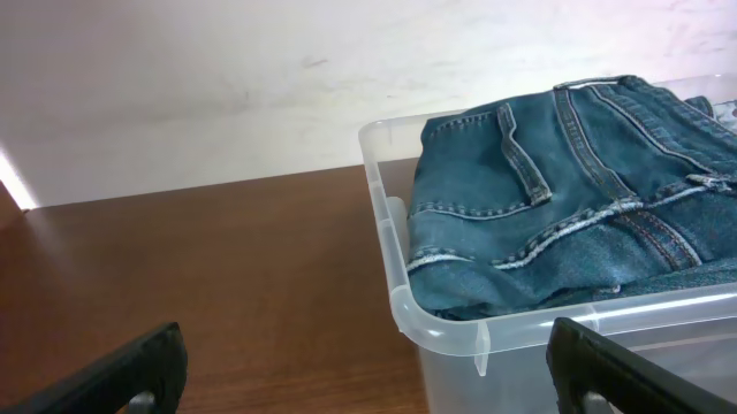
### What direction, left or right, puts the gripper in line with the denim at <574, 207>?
Right

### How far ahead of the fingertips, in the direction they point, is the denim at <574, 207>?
114 mm

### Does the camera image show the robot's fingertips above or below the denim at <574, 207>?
Below

